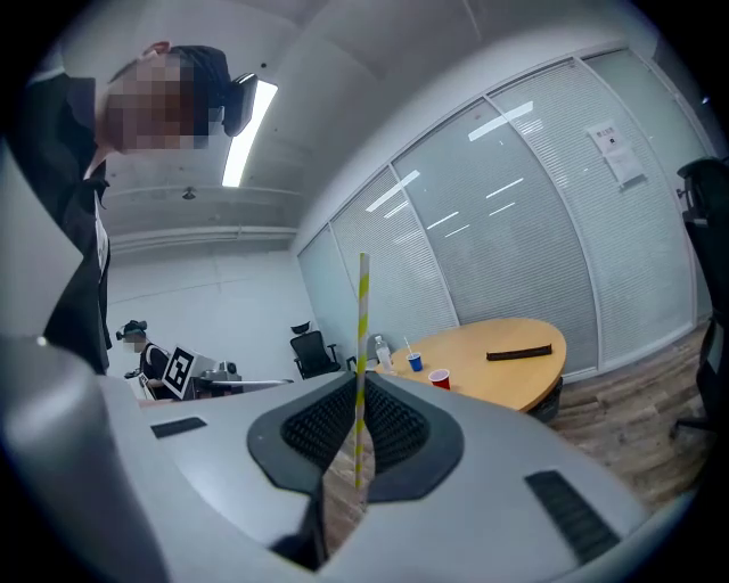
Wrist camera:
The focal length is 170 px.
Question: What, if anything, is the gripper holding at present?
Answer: The gripper is holding a yellow and white striped straw.

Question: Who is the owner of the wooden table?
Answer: The photo does not show who owns the table, so I cannot tell.

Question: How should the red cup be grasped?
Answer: Gently by its sides, keeping it upright.

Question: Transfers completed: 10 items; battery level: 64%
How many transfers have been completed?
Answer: A total of 10 items have been transferred.

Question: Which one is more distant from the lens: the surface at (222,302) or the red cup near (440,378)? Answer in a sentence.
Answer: In terms of distance to the camera, between the surface at (222,302) and the red cup near (440,378) the larger belongs to the surface at (222,302).

